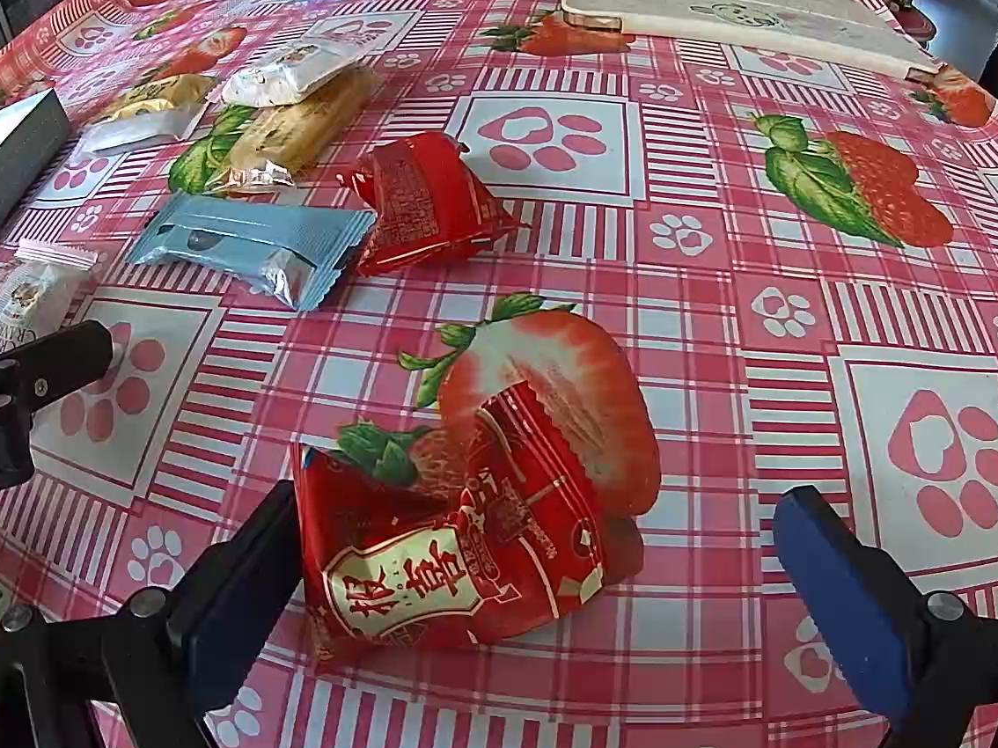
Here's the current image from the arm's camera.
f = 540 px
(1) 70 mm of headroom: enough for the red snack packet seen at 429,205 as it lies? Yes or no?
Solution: Yes.
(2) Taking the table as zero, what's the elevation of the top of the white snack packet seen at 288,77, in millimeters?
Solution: ~34 mm.
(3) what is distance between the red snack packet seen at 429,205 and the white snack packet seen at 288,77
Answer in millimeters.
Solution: ~101 mm.
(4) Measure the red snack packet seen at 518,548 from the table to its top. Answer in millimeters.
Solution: ~28 mm.
